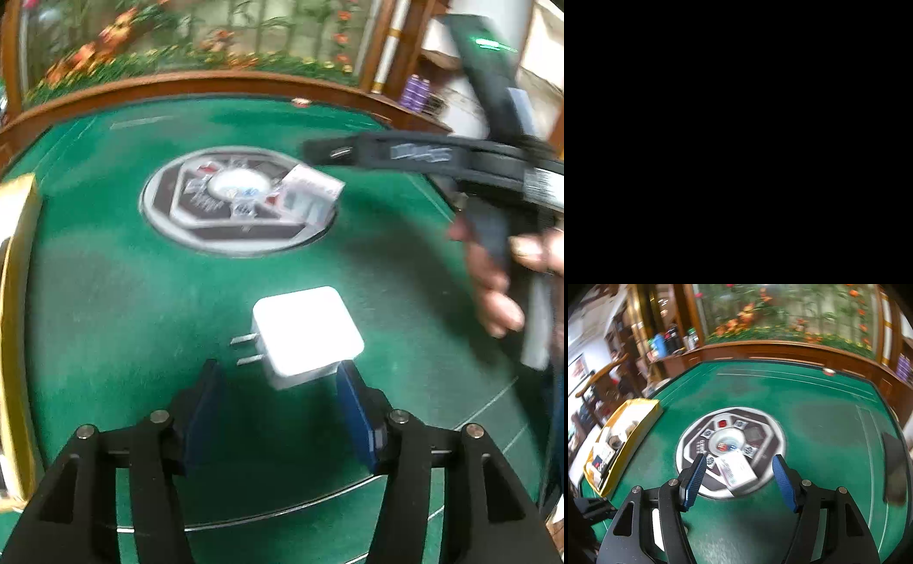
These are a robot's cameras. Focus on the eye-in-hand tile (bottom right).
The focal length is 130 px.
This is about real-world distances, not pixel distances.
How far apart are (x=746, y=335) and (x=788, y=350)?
0.466 metres

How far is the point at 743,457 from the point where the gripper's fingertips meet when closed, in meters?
0.034

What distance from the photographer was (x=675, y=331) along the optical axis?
140.0 centimetres

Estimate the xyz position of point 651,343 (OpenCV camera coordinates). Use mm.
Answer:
(-1377, -1280, 1482)

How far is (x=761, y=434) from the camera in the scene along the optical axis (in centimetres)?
23.4

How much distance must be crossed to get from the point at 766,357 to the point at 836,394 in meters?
0.956

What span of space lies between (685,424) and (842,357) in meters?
1.193

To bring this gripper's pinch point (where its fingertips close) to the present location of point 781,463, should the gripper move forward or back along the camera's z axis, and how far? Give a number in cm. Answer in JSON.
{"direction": "back", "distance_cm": 3.3}

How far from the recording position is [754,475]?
14.6 centimetres

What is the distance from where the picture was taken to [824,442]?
200mm

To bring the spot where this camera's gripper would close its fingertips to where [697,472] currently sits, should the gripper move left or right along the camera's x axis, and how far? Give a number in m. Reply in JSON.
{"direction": "left", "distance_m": 0.033}

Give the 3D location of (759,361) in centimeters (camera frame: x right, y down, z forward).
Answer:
(8.7, -26.5, 50.8)

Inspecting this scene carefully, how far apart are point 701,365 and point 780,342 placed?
0.750 metres

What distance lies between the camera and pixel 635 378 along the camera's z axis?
2.612 m

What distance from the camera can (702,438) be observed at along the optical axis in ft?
0.803

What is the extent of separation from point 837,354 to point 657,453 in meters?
1.250

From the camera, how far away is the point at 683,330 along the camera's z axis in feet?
4.310

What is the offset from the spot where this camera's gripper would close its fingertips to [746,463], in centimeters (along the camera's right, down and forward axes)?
(0.9, 1.0, 2.8)

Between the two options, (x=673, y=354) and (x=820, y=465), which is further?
(x=673, y=354)

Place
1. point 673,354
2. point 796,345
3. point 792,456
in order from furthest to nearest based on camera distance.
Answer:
point 673,354 > point 796,345 > point 792,456

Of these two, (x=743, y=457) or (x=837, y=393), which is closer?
(x=743, y=457)

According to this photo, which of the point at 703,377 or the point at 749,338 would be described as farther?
the point at 749,338

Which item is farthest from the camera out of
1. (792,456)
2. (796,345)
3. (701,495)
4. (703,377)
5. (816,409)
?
(796,345)

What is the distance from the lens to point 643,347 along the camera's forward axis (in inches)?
64.81

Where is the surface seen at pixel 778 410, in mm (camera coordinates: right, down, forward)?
(85, -30, 274)

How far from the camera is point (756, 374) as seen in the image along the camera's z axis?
422mm

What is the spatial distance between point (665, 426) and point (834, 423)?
1.255 ft
